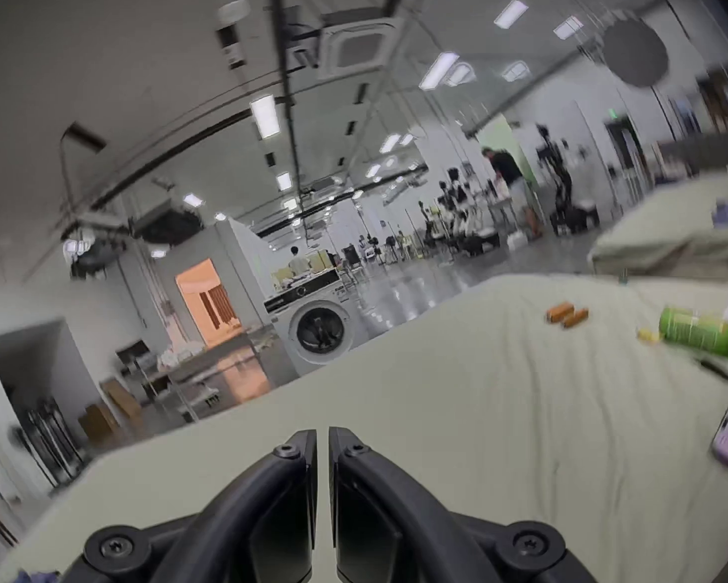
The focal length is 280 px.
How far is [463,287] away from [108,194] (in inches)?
221.45

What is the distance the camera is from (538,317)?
60.3 cm

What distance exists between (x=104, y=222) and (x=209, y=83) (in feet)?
10.864

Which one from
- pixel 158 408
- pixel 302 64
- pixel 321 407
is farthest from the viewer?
pixel 158 408

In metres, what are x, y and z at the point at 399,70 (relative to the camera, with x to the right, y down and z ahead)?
(1.137, -5.820, 6.054)

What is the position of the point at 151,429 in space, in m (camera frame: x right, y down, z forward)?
(-2.764, 1.819, 2.711)

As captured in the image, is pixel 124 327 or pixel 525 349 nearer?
pixel 525 349

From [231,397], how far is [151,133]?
18.713 ft

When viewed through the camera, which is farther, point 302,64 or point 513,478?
point 302,64

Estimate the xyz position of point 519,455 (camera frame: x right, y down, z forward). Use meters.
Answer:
(0.204, 0.199, 0.287)

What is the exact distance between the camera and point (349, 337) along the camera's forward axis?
2.033m

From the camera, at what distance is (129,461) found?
658 mm

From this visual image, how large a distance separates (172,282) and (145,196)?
2771 millimetres

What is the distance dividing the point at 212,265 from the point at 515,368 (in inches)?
278.11

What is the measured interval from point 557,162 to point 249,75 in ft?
18.786

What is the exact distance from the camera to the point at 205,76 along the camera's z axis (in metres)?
3.777

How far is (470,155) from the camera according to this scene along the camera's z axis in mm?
6414

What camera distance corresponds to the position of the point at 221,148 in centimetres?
652.5

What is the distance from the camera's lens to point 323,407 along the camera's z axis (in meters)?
0.651

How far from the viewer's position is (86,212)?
2.826m

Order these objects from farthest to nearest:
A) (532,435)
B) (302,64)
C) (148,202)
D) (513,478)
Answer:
(148,202), (302,64), (532,435), (513,478)

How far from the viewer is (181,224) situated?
521.3 cm

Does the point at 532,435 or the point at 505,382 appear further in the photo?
the point at 505,382
